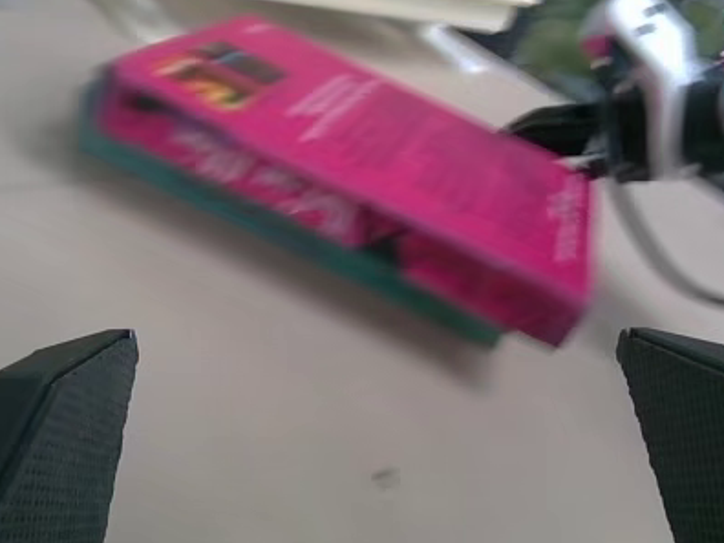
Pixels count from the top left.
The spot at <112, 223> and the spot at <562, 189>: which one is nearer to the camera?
the spot at <112, 223>
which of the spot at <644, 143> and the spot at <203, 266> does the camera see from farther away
the spot at <644, 143>
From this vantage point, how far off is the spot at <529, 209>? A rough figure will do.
approx. 35 centimeters
